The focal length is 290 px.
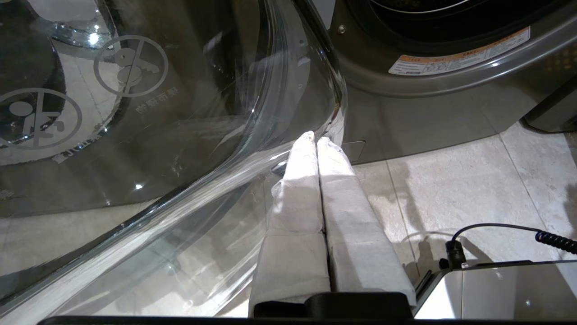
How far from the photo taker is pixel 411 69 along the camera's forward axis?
0.512 meters

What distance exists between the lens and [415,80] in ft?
1.728

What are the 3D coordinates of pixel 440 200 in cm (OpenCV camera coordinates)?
(39.2, 9.2, 74.3)

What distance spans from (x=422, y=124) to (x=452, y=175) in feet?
0.736

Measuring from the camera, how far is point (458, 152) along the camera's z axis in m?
0.795

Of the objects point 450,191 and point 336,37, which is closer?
point 336,37

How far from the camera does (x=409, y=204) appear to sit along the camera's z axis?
2.432 feet

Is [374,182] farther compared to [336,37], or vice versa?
[374,182]

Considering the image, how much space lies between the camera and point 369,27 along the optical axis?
416 mm

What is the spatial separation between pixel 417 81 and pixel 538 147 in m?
0.533

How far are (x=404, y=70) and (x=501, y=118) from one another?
374 mm

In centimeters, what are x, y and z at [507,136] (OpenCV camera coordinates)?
(61.8, -7.7, 80.9)

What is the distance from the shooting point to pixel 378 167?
2.576 ft

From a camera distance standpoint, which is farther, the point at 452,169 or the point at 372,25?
the point at 452,169

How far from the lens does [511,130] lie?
32.12 inches

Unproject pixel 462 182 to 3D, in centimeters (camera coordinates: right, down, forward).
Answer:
(46.0, 4.8, 75.9)

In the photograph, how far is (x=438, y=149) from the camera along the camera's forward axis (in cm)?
79.8

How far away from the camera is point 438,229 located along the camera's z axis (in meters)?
0.712

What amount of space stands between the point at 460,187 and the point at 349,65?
0.499 metres

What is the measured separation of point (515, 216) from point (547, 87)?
30.8 centimetres

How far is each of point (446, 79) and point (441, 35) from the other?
8.3 cm
